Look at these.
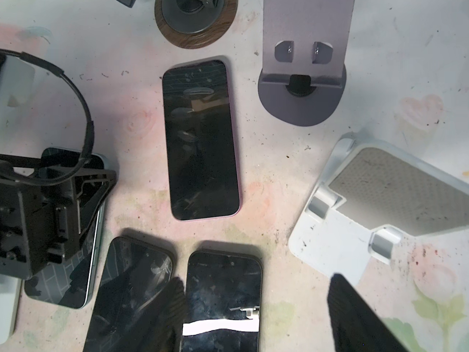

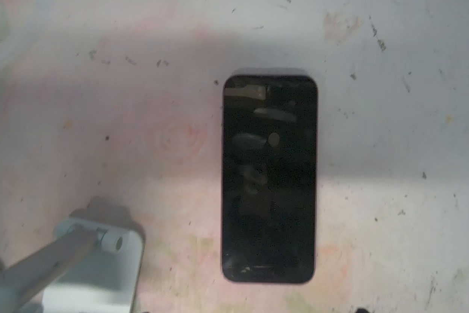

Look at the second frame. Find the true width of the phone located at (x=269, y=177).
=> ~7.0 centimeters.
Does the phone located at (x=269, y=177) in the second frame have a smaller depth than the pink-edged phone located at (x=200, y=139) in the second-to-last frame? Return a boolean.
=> True
